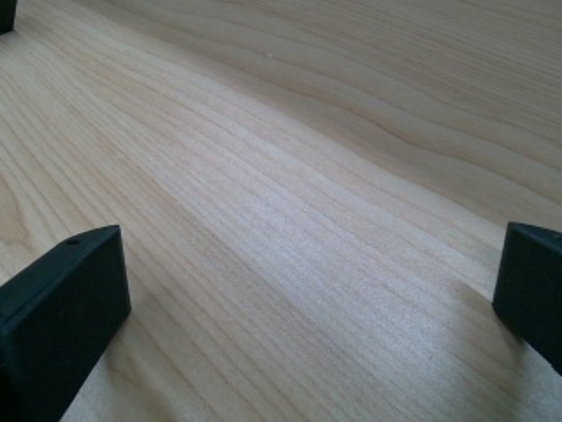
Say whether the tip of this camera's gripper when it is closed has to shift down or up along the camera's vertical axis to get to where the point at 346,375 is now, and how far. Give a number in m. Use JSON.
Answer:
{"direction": "down", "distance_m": 0.038}

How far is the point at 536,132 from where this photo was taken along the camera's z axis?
0.165 meters

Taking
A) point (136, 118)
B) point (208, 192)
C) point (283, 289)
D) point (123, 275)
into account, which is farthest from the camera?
point (136, 118)

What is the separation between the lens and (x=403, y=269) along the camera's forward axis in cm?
12.4

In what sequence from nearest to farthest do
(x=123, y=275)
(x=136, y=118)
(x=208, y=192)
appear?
1. (x=123, y=275)
2. (x=208, y=192)
3. (x=136, y=118)

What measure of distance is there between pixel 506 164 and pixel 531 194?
16 mm

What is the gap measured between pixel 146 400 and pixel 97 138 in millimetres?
105

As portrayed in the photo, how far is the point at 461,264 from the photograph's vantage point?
0.126 m

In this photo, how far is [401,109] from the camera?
0.171m

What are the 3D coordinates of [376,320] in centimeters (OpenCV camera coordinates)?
(2.8, 3.3, 11.3)

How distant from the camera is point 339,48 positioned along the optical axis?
0.199m

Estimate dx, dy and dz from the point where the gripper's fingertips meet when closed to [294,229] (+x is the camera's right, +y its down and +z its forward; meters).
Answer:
(-0.003, 0.000, 0.019)

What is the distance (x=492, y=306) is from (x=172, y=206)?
0.358 feet

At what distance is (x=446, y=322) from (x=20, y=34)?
0.795 ft

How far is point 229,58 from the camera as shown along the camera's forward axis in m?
0.191

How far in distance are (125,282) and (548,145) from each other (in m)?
0.171

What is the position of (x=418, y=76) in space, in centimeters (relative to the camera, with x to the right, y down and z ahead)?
(6.7, -6.6, 18.7)

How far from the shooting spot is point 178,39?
20.0 centimetres

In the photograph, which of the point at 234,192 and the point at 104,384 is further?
the point at 234,192

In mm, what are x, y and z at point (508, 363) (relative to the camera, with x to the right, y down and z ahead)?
(64, 43, 108)

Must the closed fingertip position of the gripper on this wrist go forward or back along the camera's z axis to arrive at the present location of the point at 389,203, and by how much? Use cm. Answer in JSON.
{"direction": "forward", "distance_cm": 2.7}

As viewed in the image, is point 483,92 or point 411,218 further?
point 483,92

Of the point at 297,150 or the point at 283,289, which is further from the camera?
the point at 297,150

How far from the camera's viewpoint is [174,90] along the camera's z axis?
0.573 ft

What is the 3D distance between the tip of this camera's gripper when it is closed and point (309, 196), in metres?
0.030

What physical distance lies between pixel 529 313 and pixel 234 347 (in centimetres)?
7.3

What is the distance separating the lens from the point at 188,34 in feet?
0.667
